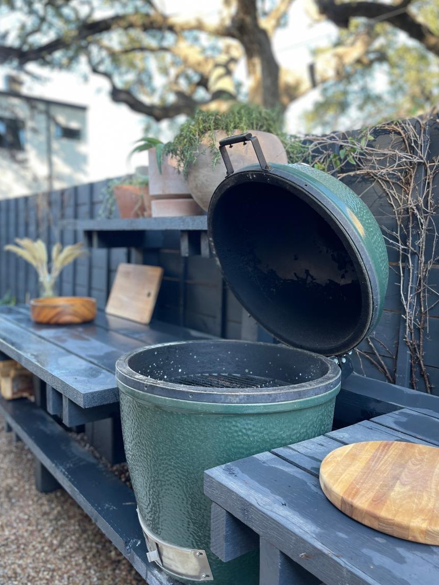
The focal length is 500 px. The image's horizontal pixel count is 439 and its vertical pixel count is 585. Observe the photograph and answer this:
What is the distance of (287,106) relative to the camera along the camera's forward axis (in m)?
7.43

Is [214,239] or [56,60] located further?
[56,60]

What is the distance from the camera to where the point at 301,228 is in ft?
5.31

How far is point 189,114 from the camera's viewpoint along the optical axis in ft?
28.1

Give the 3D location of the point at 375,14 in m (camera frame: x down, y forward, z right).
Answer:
(-3.72, 6.71, 2.09)

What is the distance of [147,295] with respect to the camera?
286cm

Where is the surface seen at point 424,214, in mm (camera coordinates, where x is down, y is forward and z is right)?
(-249, 1599, 657)

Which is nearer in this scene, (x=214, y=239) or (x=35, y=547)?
(x=214, y=239)

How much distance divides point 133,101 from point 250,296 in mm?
7727

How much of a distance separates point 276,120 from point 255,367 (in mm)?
980

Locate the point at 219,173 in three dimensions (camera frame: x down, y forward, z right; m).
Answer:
(-0.42, 1.76, 0.00)

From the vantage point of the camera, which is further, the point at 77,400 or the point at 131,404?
the point at 77,400

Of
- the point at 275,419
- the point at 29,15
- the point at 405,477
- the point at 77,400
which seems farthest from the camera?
the point at 29,15

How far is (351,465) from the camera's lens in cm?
97

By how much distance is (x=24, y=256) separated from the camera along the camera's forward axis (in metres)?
3.18

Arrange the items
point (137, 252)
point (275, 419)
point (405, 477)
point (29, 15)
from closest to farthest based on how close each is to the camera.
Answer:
point (405, 477)
point (275, 419)
point (137, 252)
point (29, 15)

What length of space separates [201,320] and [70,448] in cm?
94

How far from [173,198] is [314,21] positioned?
21.2 feet

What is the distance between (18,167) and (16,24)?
21.1 feet

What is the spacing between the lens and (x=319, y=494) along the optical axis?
0.92 metres

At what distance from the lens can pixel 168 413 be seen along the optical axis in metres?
1.16

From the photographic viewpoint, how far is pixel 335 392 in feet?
4.17

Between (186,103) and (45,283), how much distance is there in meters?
6.22
